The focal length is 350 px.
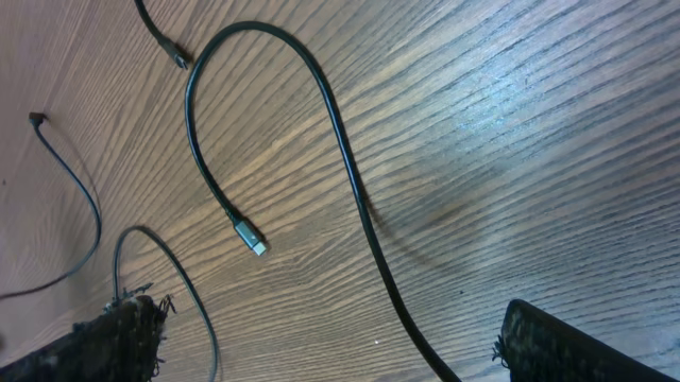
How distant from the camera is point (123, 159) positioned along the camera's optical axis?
32.8 centimetres

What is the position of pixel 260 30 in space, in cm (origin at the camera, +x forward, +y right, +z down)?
(21.4, -4.8, -9.9)

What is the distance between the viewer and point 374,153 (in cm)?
18.9

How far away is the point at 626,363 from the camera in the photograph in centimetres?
6.1

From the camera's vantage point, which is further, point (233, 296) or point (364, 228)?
point (233, 296)

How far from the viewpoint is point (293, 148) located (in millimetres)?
218

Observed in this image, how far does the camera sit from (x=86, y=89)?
34.2cm

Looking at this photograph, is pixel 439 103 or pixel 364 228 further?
pixel 364 228

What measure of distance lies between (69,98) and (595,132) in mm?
457

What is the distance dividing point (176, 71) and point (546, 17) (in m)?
0.243

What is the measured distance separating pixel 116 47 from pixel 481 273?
0.340 m

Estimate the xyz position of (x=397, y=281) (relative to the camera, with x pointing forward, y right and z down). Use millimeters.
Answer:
(196, 35, 53)

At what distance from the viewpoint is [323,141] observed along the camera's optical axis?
8.08 inches

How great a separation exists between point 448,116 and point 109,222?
36.6cm

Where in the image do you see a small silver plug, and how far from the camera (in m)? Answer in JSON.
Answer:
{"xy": [250, 239], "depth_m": 0.247}

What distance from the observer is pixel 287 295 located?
0.805 ft

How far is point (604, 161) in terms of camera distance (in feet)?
0.448

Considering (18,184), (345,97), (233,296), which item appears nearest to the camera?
(345,97)
